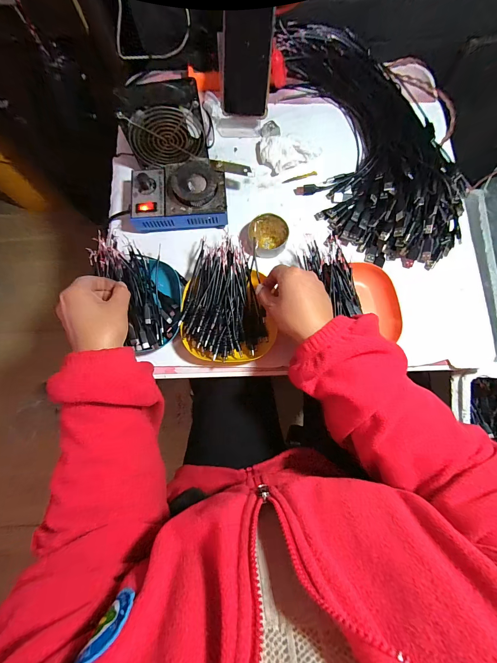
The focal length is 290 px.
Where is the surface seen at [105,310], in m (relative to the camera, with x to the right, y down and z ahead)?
(-0.159, -0.024, 0.321)

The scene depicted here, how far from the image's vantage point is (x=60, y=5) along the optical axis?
1.520ft

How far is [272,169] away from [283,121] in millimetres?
104

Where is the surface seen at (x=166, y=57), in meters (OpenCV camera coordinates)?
(-0.149, -0.496, 0.523)

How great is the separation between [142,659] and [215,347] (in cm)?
29.0

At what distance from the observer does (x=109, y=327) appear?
1.043ft

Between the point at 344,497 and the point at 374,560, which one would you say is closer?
the point at 374,560

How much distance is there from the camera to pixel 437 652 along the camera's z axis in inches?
5.99

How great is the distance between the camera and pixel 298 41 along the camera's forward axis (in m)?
0.506

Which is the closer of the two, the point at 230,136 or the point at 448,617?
the point at 448,617

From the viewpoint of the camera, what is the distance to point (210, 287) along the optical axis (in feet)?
1.379

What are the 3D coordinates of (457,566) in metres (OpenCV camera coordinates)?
(0.139, 0.156, 0.192)

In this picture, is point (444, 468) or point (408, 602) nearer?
point (408, 602)

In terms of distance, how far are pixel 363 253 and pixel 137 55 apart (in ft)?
1.779

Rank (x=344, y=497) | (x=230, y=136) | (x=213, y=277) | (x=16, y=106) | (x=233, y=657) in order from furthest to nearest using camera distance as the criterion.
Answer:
(x=16, y=106) → (x=230, y=136) → (x=213, y=277) → (x=344, y=497) → (x=233, y=657)

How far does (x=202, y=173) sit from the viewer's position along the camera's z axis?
0.445m

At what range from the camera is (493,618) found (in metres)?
0.160

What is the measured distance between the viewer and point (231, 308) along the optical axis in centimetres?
41.8

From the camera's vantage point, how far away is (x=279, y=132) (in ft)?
1.662

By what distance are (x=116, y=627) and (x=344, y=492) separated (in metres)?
0.192

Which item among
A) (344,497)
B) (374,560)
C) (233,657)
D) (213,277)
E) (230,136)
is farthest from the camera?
(230,136)

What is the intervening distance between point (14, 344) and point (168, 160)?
124.1cm

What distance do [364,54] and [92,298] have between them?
23.80 inches
